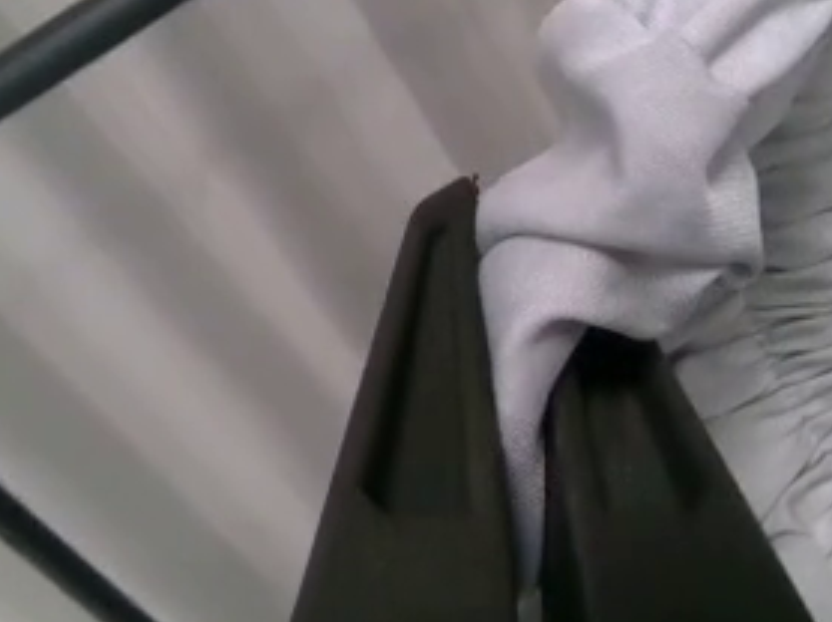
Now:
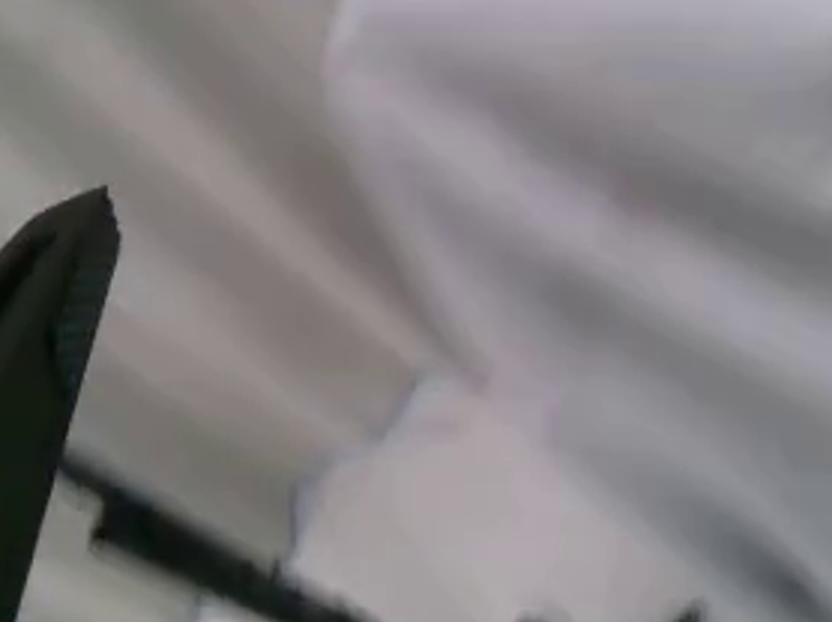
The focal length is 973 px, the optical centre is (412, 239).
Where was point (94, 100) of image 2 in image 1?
[213, 252]
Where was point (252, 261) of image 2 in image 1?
[328, 418]
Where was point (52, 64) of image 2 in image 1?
[183, 216]
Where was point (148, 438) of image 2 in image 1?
[196, 569]
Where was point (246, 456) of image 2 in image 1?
[285, 601]
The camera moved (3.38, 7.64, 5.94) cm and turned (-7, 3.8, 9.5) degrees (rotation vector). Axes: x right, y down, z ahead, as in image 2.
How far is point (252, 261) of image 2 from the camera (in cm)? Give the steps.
Same point in image 1: (328, 418)
Lens distortion: small
With the camera's turn undone = (328, 418) rotated by (7, -3.8, -9.5) degrees = (285, 315)
Disparity in y = 315 − 261 = 54 px
Pixels from centre = 315 − 239 = 76 px
Depth = (focal length × move down − pixels from centre × move ahead) ÷ disparity = (973 × 7.64 − 76 × 5.94) ÷ 54 = (7433.72 − 451.44) ÷ 54 = 6982.28 ÷ 54 = 129.3 cm
